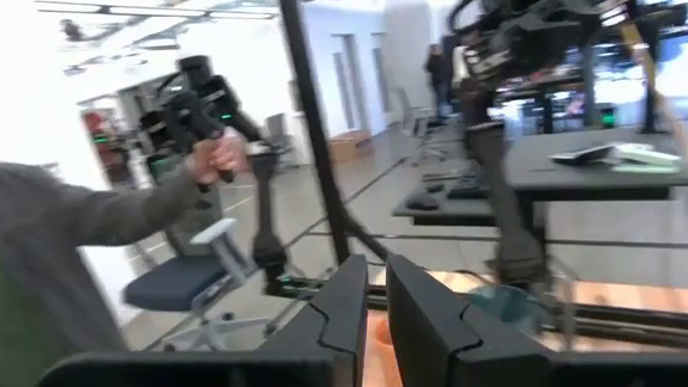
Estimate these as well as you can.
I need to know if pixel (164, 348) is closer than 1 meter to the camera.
no
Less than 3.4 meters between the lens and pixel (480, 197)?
yes
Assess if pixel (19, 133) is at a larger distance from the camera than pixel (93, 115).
no
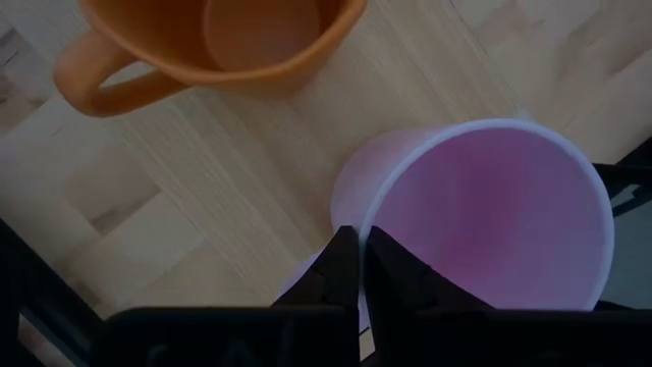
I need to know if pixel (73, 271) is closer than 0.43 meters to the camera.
yes
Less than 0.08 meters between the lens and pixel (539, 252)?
no
